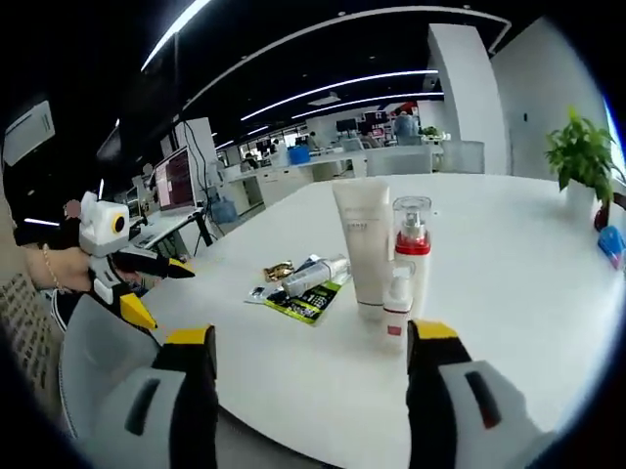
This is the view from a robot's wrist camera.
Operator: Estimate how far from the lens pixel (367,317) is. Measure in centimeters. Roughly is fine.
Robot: 26
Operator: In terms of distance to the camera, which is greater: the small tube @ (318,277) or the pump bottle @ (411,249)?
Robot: small tube
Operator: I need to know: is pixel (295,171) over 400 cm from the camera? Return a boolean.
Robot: False
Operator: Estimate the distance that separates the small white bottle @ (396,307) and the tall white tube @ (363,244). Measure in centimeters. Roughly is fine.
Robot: 8
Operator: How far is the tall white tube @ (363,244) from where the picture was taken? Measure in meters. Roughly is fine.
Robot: 0.22
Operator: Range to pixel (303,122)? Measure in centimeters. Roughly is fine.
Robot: 504
